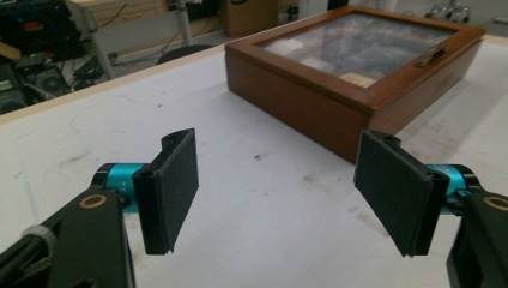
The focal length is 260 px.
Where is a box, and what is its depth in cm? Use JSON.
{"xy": [348, 70], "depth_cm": 26.3}
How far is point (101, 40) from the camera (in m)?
1.471
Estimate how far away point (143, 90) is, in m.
0.352
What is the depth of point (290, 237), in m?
0.179
